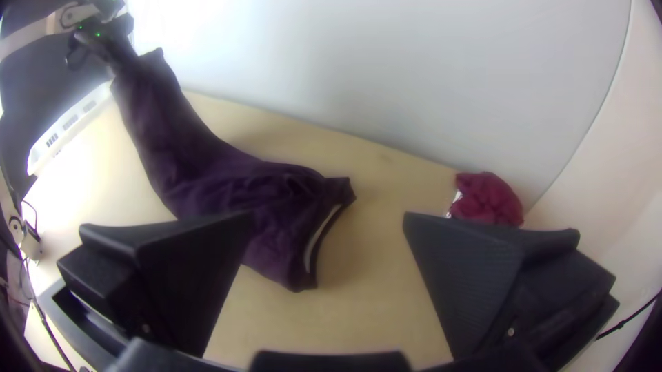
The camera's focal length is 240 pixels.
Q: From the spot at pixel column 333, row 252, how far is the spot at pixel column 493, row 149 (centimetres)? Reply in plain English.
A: I'd say 52.8 centimetres.
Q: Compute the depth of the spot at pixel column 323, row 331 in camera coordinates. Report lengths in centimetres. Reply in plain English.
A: It's roughly 24.6 centimetres from the lens.
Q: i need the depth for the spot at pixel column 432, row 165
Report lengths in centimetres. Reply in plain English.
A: Approximately 50.8 centimetres.
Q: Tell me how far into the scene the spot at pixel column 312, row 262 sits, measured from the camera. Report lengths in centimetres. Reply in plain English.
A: It's about 31.3 centimetres away.
